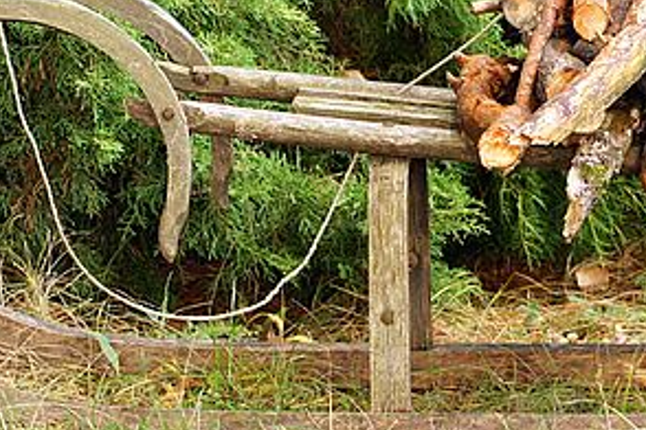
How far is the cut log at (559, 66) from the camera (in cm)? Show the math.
Edges: (539, 101), (586, 59)
Physical size ≈ 12.9 cm
Size in the image = √((586 − 539)² + (101 − 59)²) = 63 px
Focal length ≈ 1910 px
Distance from the camera = focal length × physical size ÷ size in the image = 1910 × 12.9 ÷ 63 = 391.1 cm
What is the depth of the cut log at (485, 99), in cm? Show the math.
Edges: (474, 54), (474, 144)
Physical size ≈ 18.8 cm
Size in the image = 144 − 54 = 90 px
Distance from the camera = focal length × physical size ÷ size in the image = 1910 × 18.8 ÷ 90 = 399.0 cm
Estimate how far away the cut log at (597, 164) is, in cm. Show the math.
Edges: (627, 102), (564, 241)
Physical size ≈ 30.8 cm
Size in the image = √((627 − 564)² + (241 − 102)²) = 153 px
Distance from the camera = focal length × physical size ÷ size in the image = 1910 × 30.8 ÷ 153 = 384.5 cm
